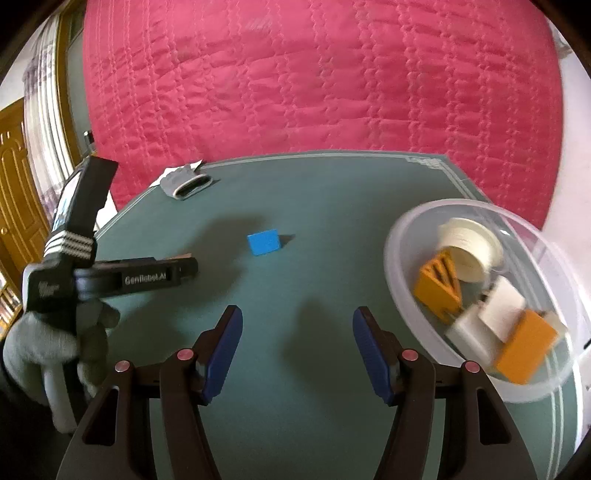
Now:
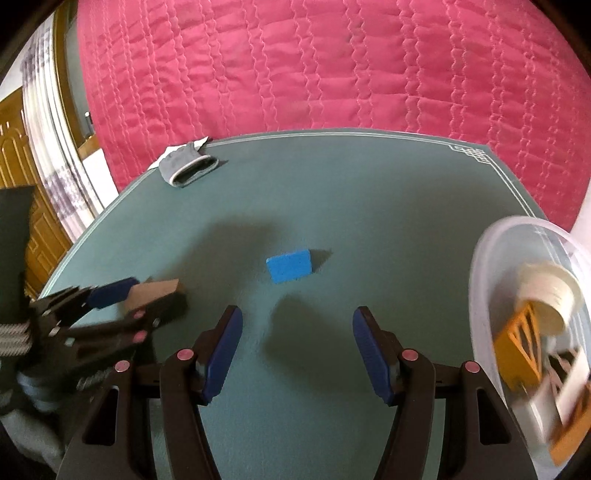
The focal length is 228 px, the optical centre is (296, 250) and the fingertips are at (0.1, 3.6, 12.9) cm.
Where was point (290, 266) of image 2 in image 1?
[265, 241]
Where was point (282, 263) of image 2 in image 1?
[259, 238]
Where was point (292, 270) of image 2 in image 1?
[267, 244]
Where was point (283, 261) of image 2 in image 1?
[259, 237]
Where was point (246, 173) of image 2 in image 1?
[236, 187]
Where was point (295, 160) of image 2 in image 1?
[274, 177]
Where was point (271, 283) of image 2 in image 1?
[252, 255]
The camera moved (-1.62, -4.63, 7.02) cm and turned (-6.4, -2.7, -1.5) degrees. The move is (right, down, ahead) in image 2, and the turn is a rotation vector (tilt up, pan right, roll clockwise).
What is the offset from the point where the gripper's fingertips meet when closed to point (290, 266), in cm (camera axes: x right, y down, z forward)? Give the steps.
Match in image 1: (265, 241)
Lens distortion: small
Without the rotation = (265, 241) rotated by (6.4, 2.7, 1.5) degrees = (276, 215)
Shift in y = 215 - 266 = -51 px
Pixels from centre = 215 - 250 = -35 px
Depth = (focal length * move down - pixels from centre * move ahead) / shift = (228 * (-4.63) - (-35) * 7.02) / (-51) = (-1055.64 - (-245.7)) / (-51) = -809.94 / (-51) = 15.9 cm
Right of the camera = (x - centre x) * depth / focal length = (290 - 296) * 15.9 / 228 = -0.4 cm
Down from the camera = (y - centre y) * depth / focal length = (266 - 250) * 15.9 / 228 = 1.1 cm
Offset = (right, down, depth) - fingertips = (-0.4, 1.1, 15.9) - (0.1, 3.6, 12.9) = (-0.5, -2.5, 3.0) cm
Is that point where the fingertips would close? no
